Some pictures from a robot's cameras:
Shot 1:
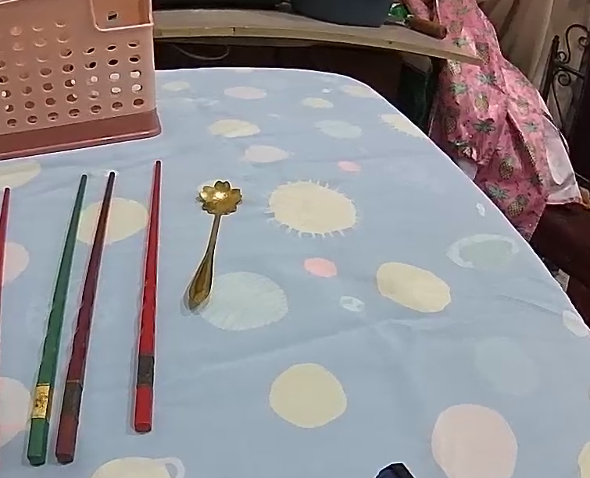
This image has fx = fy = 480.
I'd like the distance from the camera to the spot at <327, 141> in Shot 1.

approx. 17.4 inches

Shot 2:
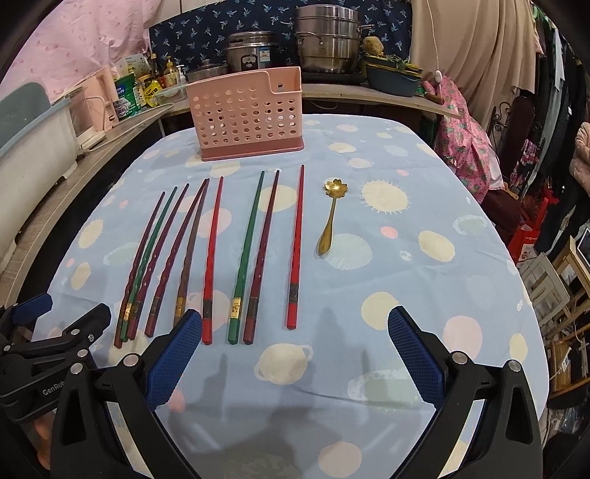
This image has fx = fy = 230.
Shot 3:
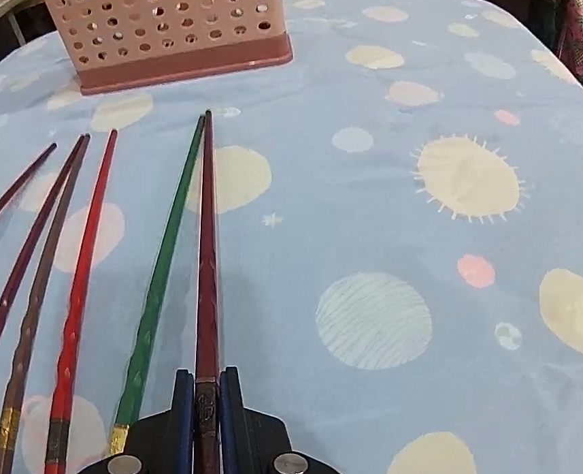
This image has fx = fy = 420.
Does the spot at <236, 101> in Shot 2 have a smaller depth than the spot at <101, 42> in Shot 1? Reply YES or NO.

YES

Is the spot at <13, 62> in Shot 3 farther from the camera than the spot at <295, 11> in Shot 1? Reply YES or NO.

NO

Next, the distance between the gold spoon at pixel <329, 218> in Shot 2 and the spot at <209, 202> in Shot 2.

approx. 6.2 inches

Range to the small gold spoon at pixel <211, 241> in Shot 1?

approx. 11.7 inches

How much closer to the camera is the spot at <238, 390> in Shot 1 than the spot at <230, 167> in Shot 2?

4.9 inches

